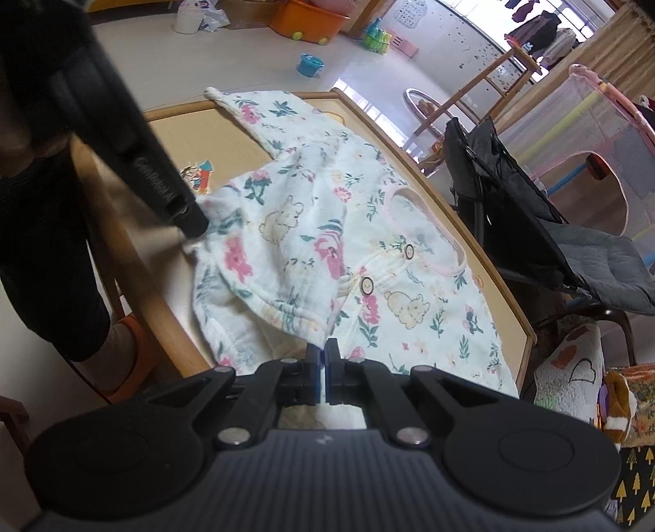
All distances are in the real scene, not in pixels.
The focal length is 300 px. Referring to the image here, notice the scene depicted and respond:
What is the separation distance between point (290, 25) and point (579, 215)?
267.1cm

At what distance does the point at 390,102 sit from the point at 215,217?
2030mm

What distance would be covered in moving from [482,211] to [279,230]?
63.5 centimetres

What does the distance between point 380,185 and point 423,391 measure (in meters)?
0.272

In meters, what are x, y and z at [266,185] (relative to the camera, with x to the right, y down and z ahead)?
(-0.045, -0.071, 0.230)

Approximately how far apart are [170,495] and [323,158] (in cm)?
27.0

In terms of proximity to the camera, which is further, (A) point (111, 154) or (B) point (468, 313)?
(B) point (468, 313)

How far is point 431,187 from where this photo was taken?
393 mm

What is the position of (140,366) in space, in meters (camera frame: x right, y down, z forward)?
(-0.307, 0.155, 0.425)

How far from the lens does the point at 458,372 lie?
10.25 inches

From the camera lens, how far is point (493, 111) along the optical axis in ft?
4.618

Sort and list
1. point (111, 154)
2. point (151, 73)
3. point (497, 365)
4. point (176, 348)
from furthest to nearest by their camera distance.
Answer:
point (151, 73) → point (497, 365) → point (176, 348) → point (111, 154)

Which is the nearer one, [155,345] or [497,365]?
[155,345]

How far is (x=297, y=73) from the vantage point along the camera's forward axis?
135.9 centimetres

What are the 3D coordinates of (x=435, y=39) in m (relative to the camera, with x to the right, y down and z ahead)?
(1.459, -3.041, 2.849)

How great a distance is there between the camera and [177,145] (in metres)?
0.227

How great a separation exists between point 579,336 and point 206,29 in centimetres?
228.3

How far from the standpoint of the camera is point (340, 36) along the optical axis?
2146mm

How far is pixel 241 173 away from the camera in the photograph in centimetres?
24.7

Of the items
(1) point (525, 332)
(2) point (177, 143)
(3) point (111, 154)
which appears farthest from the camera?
(1) point (525, 332)

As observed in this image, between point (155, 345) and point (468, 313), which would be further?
point (468, 313)

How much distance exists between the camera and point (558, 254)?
582mm

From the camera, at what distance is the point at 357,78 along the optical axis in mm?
1725
